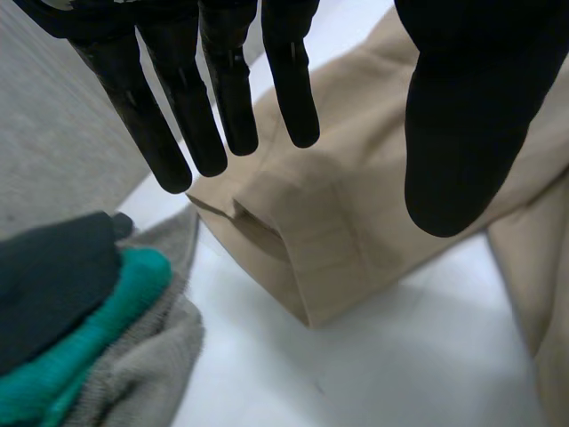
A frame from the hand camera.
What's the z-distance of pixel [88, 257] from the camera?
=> About 263 mm.
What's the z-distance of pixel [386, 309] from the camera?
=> About 170 mm.
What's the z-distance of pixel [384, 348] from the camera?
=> About 158 mm.
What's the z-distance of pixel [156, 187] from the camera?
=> About 524 mm.
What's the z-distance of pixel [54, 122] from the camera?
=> About 516 mm.
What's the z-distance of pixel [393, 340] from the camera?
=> About 158 mm.
